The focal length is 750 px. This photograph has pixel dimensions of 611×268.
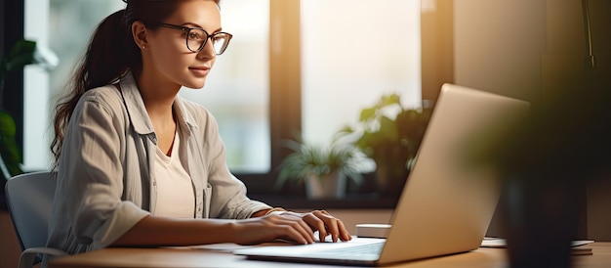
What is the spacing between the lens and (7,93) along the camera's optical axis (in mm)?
3564

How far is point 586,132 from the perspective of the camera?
56cm

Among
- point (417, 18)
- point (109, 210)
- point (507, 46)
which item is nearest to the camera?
point (109, 210)

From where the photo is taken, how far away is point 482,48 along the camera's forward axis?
9.52 feet

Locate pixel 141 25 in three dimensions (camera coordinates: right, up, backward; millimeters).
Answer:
(-413, 271, -1883)

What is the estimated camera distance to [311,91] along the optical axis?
3.32m

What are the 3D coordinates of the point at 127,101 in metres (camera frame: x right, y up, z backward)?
(-0.41, 0.08, -1.72)

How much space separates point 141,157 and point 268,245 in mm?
481

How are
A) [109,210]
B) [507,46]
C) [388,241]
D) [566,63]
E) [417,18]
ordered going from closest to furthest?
[388,241] < [109,210] < [566,63] < [507,46] < [417,18]

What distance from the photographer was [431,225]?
3.53 feet

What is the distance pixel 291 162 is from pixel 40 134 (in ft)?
4.26

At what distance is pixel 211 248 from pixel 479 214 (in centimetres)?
46

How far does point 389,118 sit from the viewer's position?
305 cm

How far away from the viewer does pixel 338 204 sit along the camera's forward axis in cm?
305

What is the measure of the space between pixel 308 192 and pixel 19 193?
5.32 ft

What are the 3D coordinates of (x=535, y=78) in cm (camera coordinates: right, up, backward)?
(68, 16, -223)

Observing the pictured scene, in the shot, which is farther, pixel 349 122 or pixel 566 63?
pixel 349 122

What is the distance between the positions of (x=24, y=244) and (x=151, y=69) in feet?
1.67

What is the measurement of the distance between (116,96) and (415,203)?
3.07ft

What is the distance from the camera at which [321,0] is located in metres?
3.29

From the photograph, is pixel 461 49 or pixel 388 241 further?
pixel 461 49

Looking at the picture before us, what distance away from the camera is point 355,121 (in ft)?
10.8

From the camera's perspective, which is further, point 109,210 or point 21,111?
point 21,111
